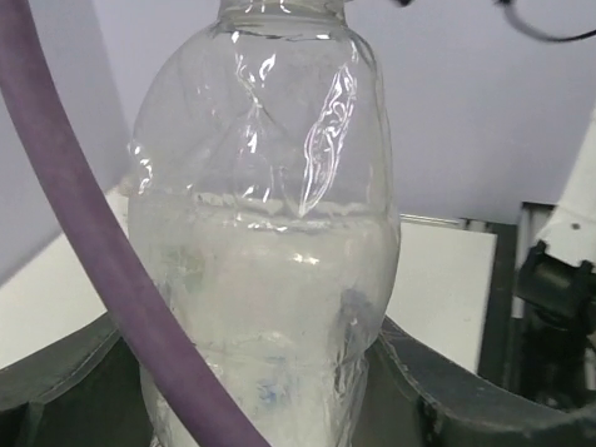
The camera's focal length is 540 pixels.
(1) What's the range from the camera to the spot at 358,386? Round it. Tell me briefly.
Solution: Looks like 0.10m.
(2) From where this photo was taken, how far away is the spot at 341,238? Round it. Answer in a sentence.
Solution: The depth is 0.09m.
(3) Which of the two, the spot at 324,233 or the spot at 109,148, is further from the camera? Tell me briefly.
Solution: The spot at 109,148, I'd say.
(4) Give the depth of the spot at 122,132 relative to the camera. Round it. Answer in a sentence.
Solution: The spot at 122,132 sits about 1.06m away.
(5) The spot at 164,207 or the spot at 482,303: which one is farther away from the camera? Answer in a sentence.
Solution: That would be the spot at 482,303.
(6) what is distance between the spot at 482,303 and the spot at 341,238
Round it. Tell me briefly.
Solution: Straight line: 0.67m.
